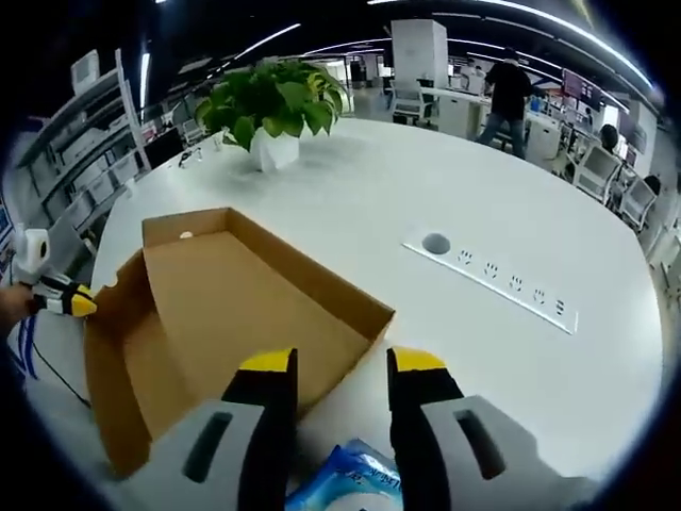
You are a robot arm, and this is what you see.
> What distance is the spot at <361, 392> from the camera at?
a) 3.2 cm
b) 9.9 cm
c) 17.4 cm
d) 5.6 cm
c
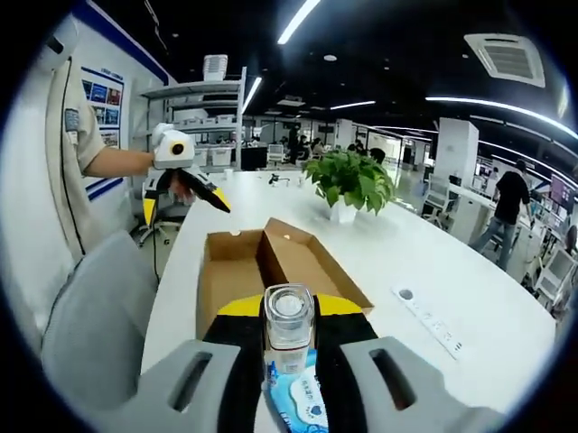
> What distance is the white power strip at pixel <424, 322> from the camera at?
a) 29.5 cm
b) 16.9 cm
a
